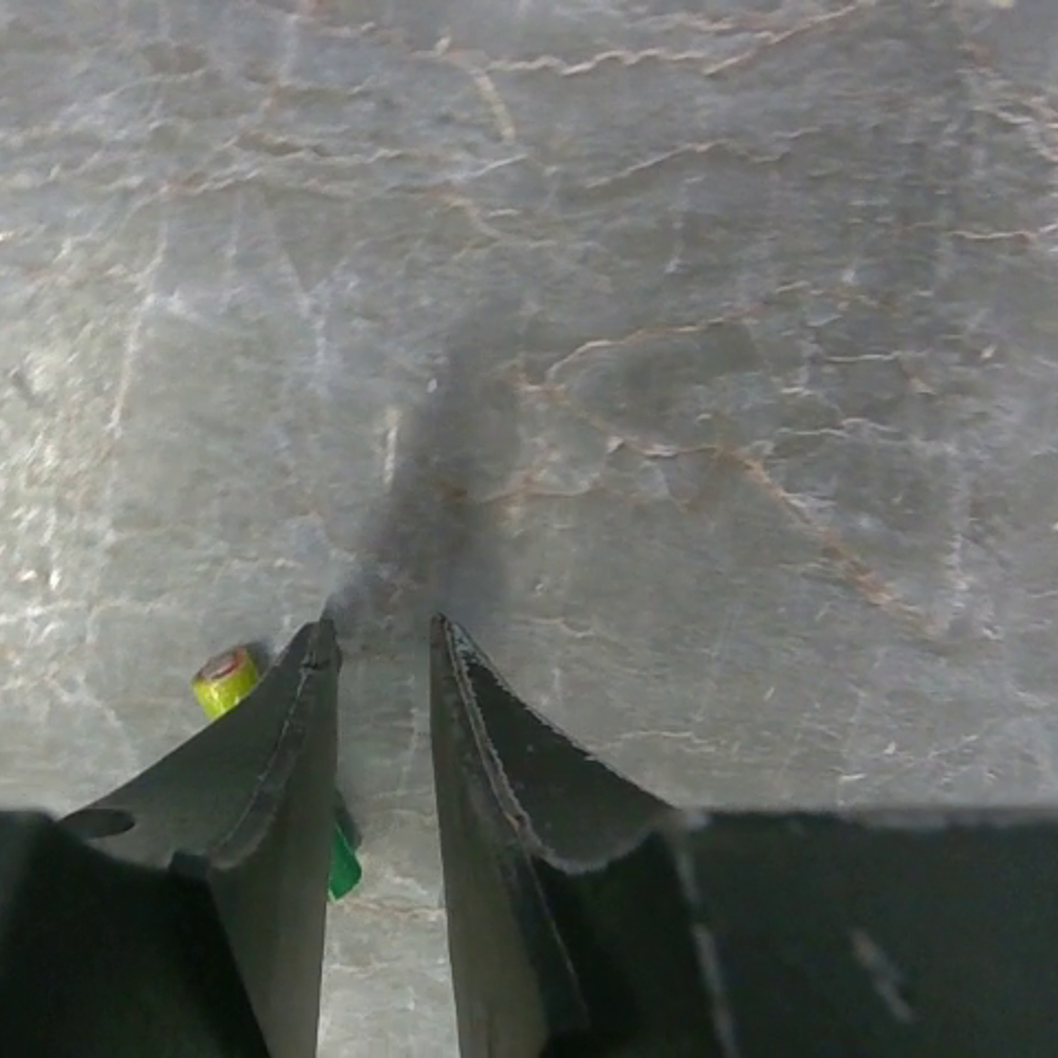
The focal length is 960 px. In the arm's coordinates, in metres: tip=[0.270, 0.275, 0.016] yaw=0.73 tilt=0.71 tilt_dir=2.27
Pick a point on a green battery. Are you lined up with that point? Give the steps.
Green battery: pixel (219, 682)
Where the gripper would land, going straight down: (382, 631)
Gap right in the image: about -0.026 m
Gap up in the image: about -0.008 m
Image right, in the arm's axes = (cos(yaw), sin(yaw)) = (cos(0.73), sin(0.73)) = (0.745, 0.667)
Image up, in the arm's axes = (-sin(yaw), cos(yaw)) = (-0.667, 0.745)
Move = gap right * image right + gap up * image up = -0.026 * (0.745, 0.667) + (-0.008) * (-0.667, 0.745) = (-0.014, -0.023) m
Target = tip + move = (0.270, 0.275) + (-0.014, -0.023) = (0.256, 0.252) m
Distance to move = sqrt((-0.014)^2 + (-0.023)^2) = 0.027 m
Lined up (within 0.02 m)? 0.027 >= 0.02, so no
